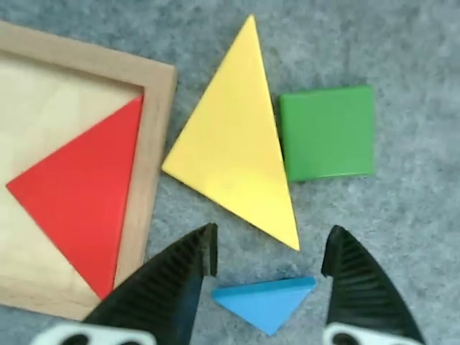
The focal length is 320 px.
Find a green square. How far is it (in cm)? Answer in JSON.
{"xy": [327, 132], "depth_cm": 12.7}
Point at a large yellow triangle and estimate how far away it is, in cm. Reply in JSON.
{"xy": [237, 159], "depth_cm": 13.0}
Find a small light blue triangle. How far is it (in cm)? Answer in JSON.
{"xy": [266, 302], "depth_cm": 14.7}
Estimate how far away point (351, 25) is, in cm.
12.6
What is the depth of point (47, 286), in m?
0.151
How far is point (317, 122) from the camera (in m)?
0.126
